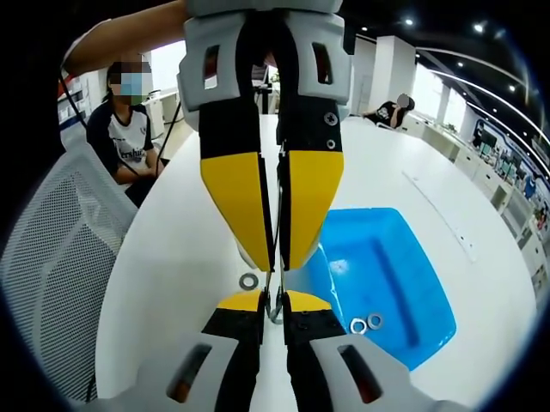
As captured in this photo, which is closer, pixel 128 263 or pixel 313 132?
pixel 313 132

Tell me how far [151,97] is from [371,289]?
4.701m

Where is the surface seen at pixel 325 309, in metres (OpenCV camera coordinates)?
(0.024, 0.050, 0.079)

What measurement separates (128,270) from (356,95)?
16.131 ft

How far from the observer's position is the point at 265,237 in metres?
0.067

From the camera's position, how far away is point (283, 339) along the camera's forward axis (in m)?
0.130

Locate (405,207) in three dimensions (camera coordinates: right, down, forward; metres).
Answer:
(0.239, -0.005, 0.278)

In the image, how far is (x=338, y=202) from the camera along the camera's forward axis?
0.897ft

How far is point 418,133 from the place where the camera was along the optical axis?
2.112 m

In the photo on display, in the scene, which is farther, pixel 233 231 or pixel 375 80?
pixel 375 80

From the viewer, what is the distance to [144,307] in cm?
13.2

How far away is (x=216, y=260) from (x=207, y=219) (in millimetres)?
69

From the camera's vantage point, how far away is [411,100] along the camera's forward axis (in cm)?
137.3

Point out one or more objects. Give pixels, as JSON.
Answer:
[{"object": "seated person", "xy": [129, 128]}]

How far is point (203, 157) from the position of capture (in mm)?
59

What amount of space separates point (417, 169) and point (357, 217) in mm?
423

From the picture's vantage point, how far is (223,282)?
6.66 inches

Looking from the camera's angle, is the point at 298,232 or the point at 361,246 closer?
the point at 298,232
